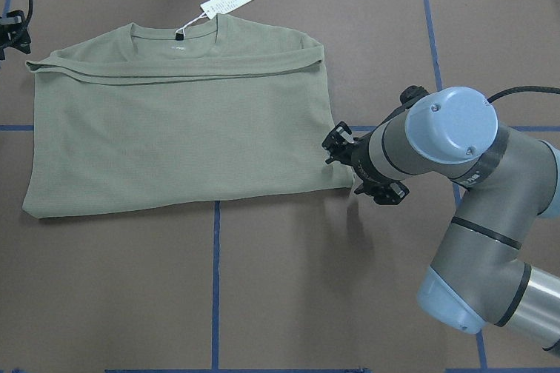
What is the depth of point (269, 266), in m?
0.813
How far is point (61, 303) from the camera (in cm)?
79.1
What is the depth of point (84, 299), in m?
0.794
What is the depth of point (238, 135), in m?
0.886
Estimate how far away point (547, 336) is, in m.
0.526
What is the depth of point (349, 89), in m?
0.930
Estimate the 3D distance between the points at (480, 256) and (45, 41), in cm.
81.0
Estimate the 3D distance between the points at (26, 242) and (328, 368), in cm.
50.5
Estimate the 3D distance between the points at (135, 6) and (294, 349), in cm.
68.5
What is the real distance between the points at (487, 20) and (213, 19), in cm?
51.8
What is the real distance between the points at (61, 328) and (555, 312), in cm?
64.1
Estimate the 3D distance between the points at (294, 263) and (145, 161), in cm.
29.5
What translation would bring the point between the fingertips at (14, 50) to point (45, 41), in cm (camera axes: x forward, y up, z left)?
14.2, 5.6, 0.2
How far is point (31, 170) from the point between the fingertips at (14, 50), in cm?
19.3
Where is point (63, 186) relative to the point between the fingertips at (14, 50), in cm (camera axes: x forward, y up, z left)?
1.6, -21.3, -7.2
